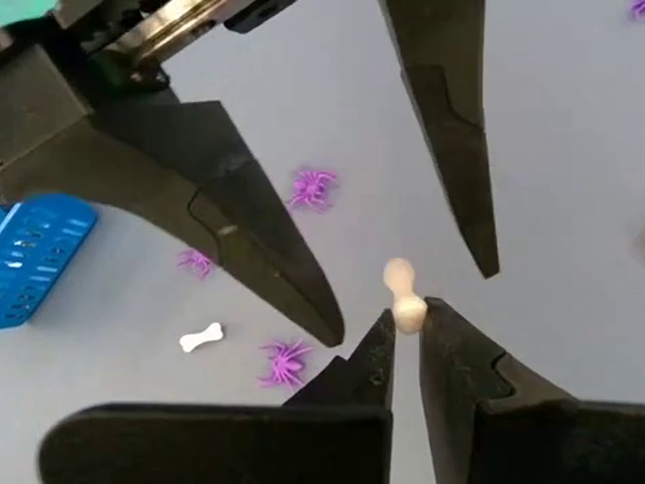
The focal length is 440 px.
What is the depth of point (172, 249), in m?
0.272
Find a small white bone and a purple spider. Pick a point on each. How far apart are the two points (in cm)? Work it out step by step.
Small white bone: pixel (191, 340), depth ≈ 24.8 cm
Purple spider: pixel (286, 362), depth ≈ 22.7 cm
Offset in the image plane ≈ 5.8 cm
Depth offset = 24.8 - 22.7 = 2.1 cm
Straight-line distance = √(offset in the image plane² + depth offset²) = √(5.8² + 2.1²) = 6.2 cm
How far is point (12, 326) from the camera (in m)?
0.276
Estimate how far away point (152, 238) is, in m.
0.280
